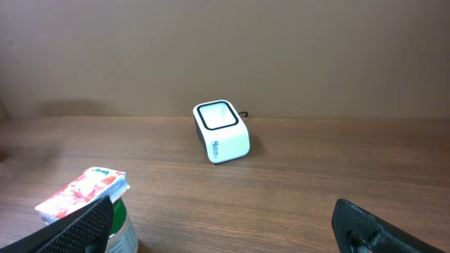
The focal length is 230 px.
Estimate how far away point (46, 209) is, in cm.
21.9
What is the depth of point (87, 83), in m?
0.720
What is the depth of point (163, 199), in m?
0.372
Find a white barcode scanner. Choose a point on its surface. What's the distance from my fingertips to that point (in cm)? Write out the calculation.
Where the fingertips would meet: at (222, 209), depth ≈ 9.5 cm
White barcode scanner: at (222, 133), depth ≈ 44.2 cm
Ahead = object depth − fingertip depth = 44.2 − 9.5 = 34.7 cm
Right of the fingertips ≈ 0.0 cm
Down from the fingertips ≈ -2.1 cm
Distance = √(ahead² + right² + down²) = √(34.7² + 0.0² + (-2.1)²) = 34.8 cm
